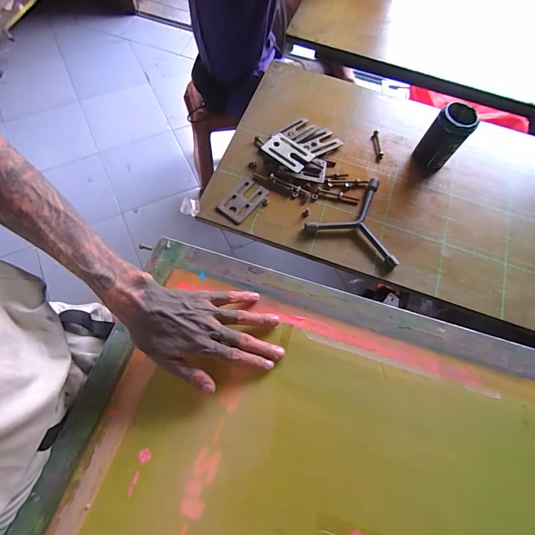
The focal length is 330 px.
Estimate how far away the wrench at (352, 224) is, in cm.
54.2
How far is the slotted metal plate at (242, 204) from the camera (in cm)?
54.9
